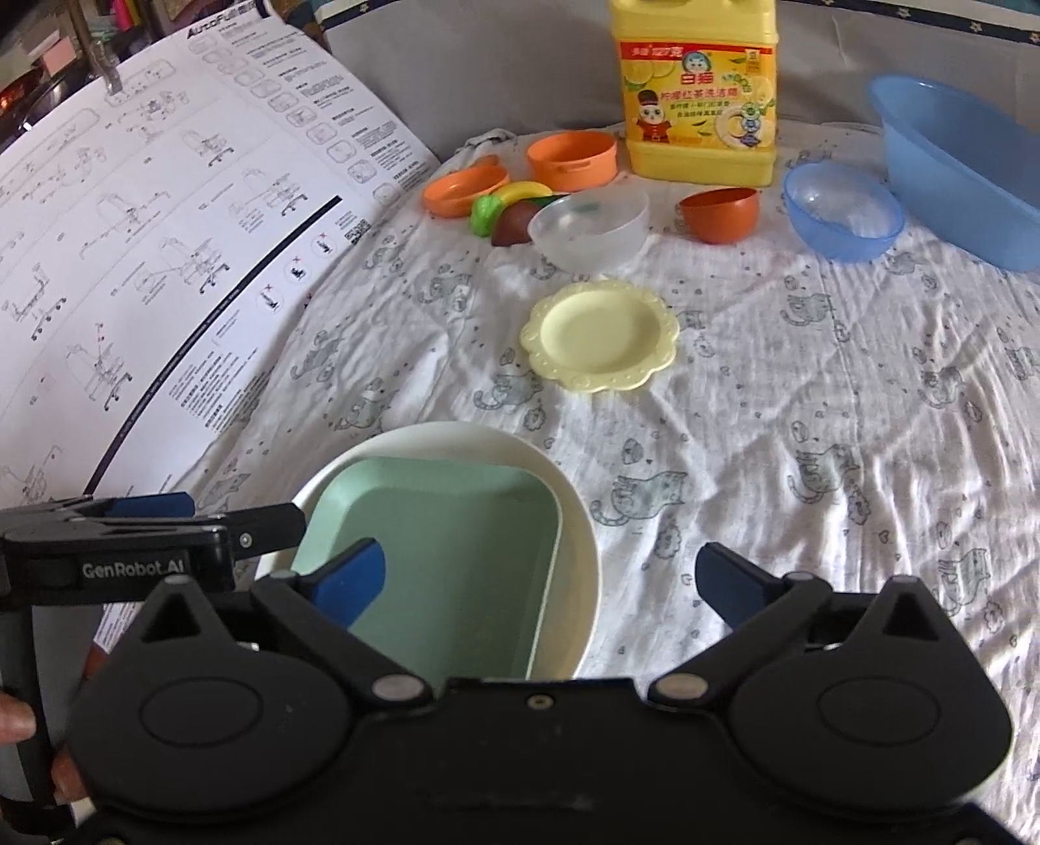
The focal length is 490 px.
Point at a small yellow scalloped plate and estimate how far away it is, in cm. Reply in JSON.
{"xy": [602, 335], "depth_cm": 30.5}
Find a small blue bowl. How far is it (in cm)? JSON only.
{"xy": [842, 208], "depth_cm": 34.3}
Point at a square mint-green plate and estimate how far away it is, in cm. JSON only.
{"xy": [449, 559], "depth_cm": 23.0}
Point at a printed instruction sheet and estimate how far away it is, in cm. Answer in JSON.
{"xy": [163, 260], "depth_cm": 36.3}
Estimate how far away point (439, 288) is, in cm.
38.3
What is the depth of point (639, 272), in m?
0.34
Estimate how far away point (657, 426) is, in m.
0.26
